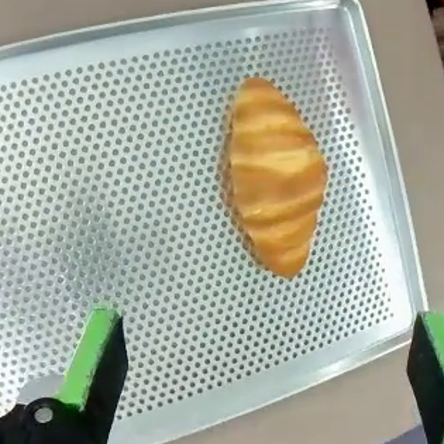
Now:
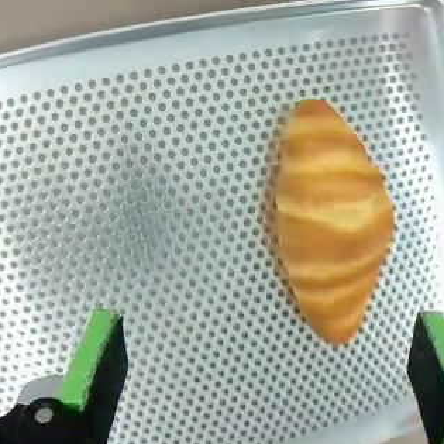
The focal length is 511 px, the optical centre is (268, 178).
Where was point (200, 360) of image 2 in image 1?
[173, 300]
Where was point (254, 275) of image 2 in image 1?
[215, 224]
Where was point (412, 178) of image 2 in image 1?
[340, 143]
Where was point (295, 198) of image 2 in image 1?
[244, 151]
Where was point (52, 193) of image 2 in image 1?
[48, 159]
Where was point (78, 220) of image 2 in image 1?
[69, 180]
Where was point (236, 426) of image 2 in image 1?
[207, 363]
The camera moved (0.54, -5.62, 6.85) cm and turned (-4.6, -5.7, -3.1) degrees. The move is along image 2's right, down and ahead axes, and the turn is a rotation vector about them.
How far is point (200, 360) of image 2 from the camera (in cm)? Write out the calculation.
Same point in image 1: (173, 300)
Lens distortion: too large to triangulate
Estimated depth ≈ 30.2 cm
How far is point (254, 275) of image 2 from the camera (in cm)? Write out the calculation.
Same point in image 1: (215, 224)
Lens distortion: small
Without the rotation = (215, 224) rotated by (4.6, 5.7, 3.1) degrees = (265, 181)
Disparity in y = 181 - 275 = -94 px
Pixels from centre = 181 - 178 = 3 px
Depth = (focal length · move down - pixels from centre · move ahead) / disparity = (511 · (-5.62) - 3 · 6.85) / (-94) = (-2871.82 - 20.55) / (-94) = -2892.37 / (-94) = 30.8 cm
